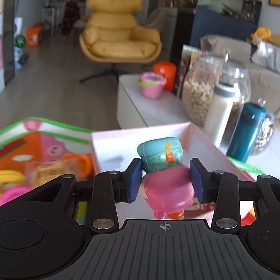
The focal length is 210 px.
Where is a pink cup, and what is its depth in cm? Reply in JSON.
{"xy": [151, 85], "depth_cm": 90.6}
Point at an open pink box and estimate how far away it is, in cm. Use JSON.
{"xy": [189, 135], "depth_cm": 40.6}
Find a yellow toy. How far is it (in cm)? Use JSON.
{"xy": [6, 176], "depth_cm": 23.2}
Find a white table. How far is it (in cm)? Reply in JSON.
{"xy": [135, 101], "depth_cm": 89.9}
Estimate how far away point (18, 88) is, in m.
1.687
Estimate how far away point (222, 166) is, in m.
0.326
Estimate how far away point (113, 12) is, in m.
2.075
